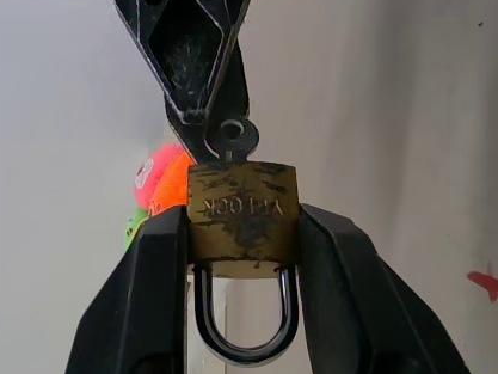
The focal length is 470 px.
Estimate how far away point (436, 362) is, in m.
0.061
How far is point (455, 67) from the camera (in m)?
0.181
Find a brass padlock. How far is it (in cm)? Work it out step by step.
Position in the image: (243, 210)
Edge pixels: (190, 219), (297, 219)
Span in the image = 297 − 190 = 107 px
Real span ≈ 2.2 cm
Depth = focal length × real span / span in the image = 470 × 2.2 / 107 = 9.7 cm
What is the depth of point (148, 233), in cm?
8.3
